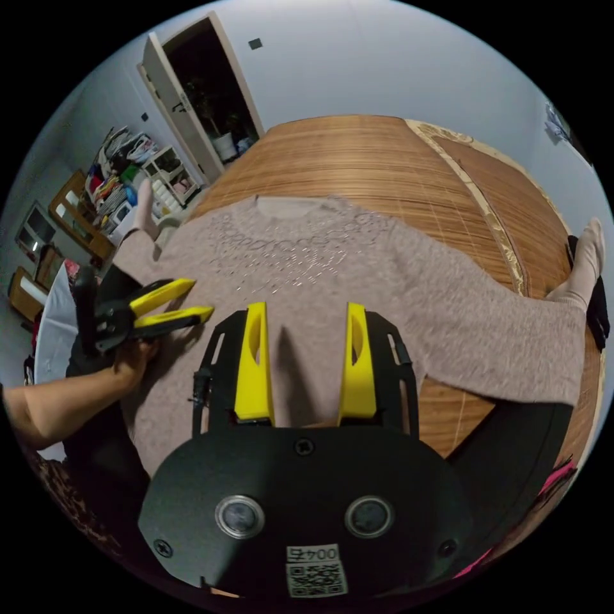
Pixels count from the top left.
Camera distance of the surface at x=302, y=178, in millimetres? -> roughly 352 mm
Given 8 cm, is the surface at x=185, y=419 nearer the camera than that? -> no
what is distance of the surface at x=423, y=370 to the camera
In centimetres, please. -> roughly 15.6 cm
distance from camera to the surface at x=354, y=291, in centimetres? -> roughly 21.4 cm
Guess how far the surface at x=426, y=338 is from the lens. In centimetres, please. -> roughly 17.1 cm
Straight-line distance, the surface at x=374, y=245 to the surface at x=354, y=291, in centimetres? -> roughly 8.1 cm
